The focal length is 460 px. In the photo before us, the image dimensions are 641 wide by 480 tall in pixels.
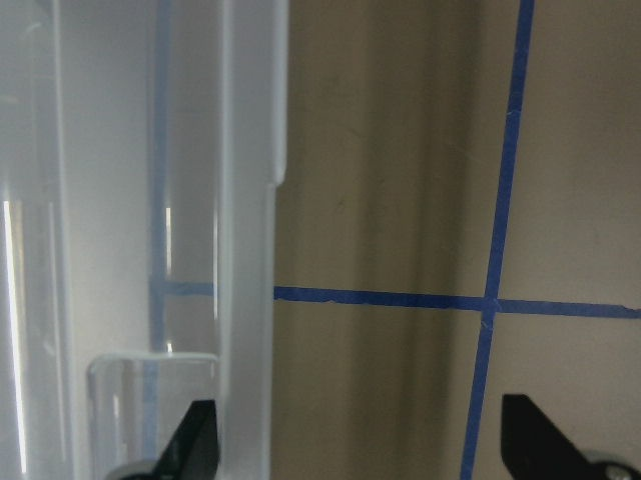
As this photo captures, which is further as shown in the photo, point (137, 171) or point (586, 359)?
point (586, 359)

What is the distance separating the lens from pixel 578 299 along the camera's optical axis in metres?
0.341

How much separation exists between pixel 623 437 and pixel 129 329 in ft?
1.260

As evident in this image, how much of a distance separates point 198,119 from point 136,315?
14.1 centimetres

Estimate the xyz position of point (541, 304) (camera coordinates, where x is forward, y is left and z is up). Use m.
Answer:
(0.340, -0.158, -0.050)

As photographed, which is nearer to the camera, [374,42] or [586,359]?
[374,42]

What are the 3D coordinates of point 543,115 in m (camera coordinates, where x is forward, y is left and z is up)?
(0.318, -0.149, 0.084)

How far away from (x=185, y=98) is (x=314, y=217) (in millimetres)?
115

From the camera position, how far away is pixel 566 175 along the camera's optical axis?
326 millimetres

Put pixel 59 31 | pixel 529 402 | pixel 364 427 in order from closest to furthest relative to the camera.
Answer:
pixel 529 402 < pixel 59 31 < pixel 364 427

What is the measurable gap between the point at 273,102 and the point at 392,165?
9.0 cm

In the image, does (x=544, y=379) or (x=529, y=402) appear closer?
(x=529, y=402)

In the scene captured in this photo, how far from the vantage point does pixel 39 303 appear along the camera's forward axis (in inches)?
12.26

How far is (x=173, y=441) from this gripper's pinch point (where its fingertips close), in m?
0.065

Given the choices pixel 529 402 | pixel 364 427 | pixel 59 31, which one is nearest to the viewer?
pixel 529 402

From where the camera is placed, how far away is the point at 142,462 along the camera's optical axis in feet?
1.084

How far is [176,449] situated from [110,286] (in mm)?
229

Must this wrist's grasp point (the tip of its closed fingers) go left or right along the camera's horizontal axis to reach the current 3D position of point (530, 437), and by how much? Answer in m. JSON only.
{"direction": "right", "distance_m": 0.044}

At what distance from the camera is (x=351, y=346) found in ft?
1.098

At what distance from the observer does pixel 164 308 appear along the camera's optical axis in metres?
0.320

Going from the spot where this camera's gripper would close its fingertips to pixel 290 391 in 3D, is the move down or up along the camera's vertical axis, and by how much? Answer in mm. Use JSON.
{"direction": "down", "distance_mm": 53}

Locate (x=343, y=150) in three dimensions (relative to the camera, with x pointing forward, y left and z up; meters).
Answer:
(0.313, -0.011, 0.058)

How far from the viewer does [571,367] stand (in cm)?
34.9

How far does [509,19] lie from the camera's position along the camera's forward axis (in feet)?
1.007

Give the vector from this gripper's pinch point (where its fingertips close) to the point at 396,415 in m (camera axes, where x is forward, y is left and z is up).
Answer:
(0.186, -0.041, -0.074)

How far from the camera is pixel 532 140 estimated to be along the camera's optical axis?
321 mm

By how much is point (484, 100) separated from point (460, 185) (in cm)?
5.9
